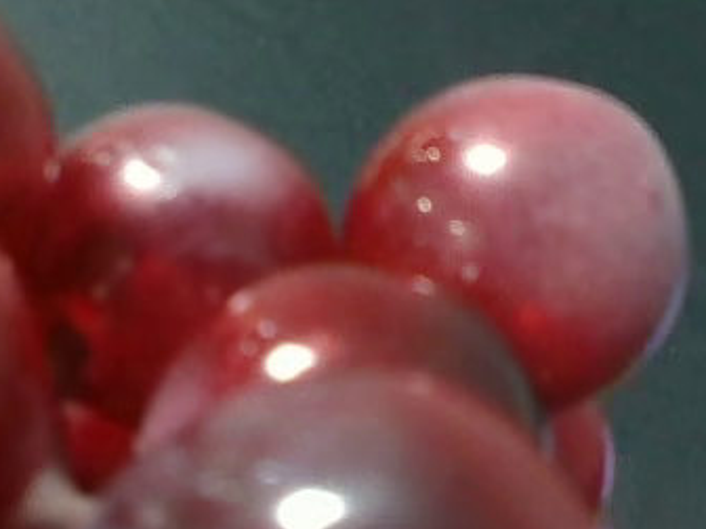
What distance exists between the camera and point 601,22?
0.44 meters

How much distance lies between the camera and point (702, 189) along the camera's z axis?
1.296ft

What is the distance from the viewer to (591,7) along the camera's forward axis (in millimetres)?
441

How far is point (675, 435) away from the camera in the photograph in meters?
0.34

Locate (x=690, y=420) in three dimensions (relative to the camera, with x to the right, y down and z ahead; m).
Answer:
(0.091, 0.043, 0.347)

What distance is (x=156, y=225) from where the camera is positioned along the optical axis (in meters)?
0.09

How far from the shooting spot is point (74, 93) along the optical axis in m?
0.42

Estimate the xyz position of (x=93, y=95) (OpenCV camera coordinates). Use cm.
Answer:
(-8.6, -5.6, 42.1)

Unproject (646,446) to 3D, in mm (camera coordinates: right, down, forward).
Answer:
(79, 49, 344)

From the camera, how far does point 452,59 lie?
16.86 inches

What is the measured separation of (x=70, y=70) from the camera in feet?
1.40

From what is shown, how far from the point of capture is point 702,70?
0.42 meters
